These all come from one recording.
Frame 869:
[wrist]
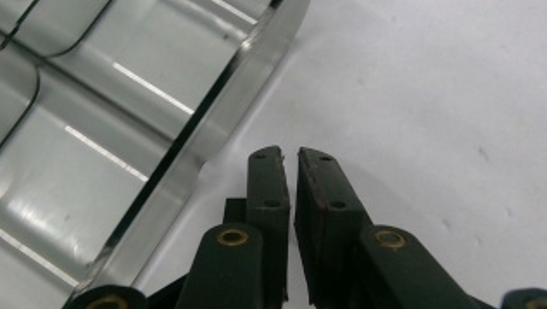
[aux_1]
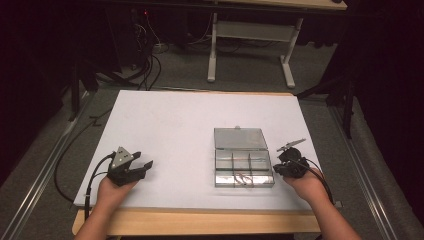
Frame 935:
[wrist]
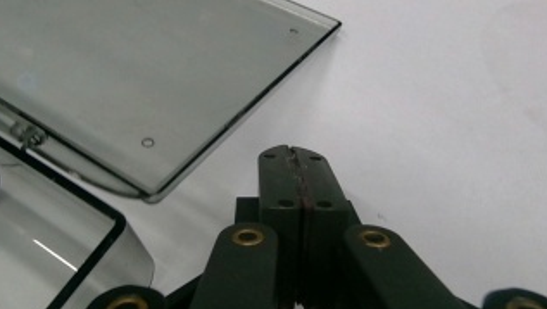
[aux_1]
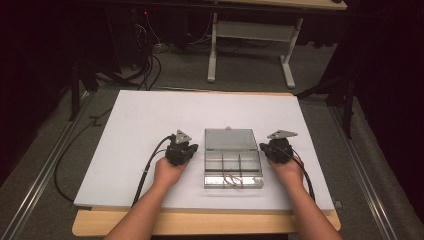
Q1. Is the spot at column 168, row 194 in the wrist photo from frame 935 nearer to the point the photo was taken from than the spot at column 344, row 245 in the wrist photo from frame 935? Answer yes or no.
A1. no

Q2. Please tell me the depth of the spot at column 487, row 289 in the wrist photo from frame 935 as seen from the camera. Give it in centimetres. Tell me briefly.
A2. Approximately 11.5cm.

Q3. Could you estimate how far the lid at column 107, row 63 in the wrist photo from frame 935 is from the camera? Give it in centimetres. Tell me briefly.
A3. I'd estimate 14.8cm.

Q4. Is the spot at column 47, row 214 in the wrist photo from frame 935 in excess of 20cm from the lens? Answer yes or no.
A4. no

